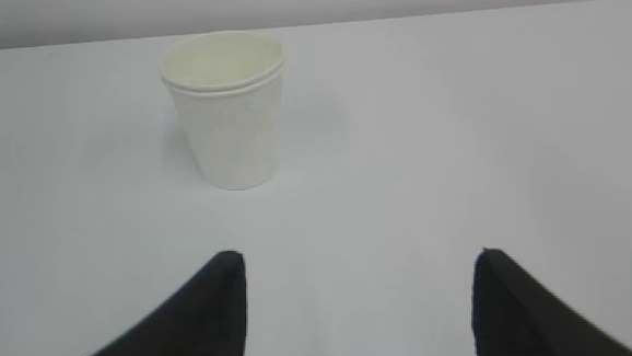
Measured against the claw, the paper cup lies left.
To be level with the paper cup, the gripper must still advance 19.7 centimetres.
